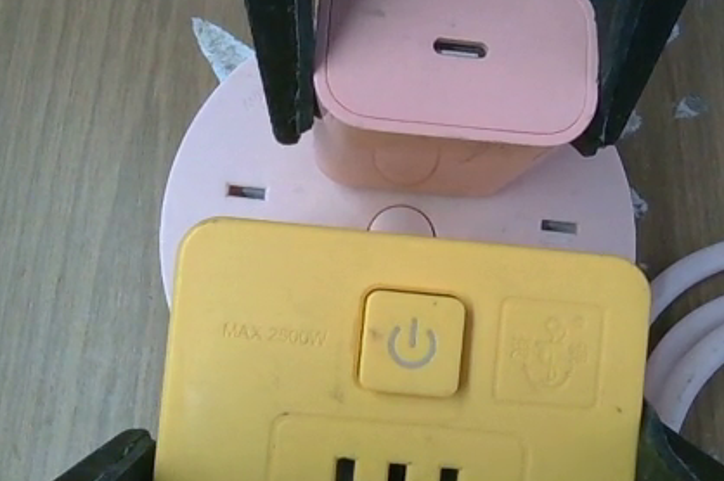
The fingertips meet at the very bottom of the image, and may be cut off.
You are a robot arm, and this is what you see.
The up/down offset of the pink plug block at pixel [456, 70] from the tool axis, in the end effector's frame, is 4.9 cm up.
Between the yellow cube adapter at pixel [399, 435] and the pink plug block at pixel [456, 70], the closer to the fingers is the yellow cube adapter.
